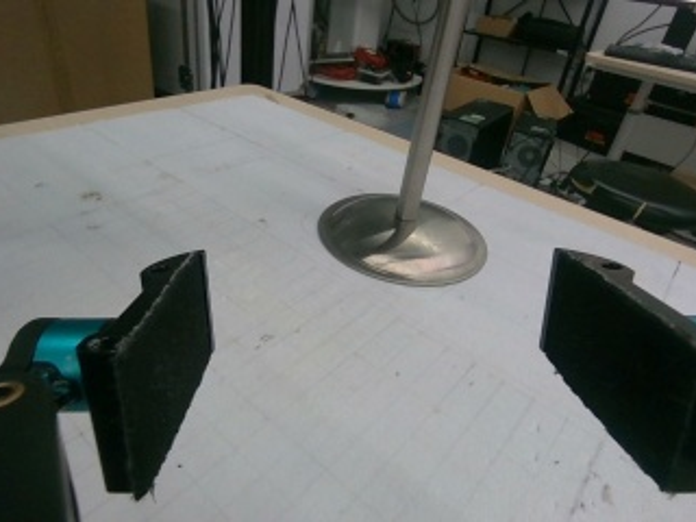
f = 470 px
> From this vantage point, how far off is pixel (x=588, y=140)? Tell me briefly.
Pixel (x=588, y=140) has a depth from the camera of 2.829 metres.
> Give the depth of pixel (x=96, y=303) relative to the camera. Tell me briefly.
The camera is separated from pixel (x=96, y=303) by 0.301 metres.
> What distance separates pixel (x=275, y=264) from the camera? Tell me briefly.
The distance from the camera to pixel (x=275, y=264) is 0.362 metres.
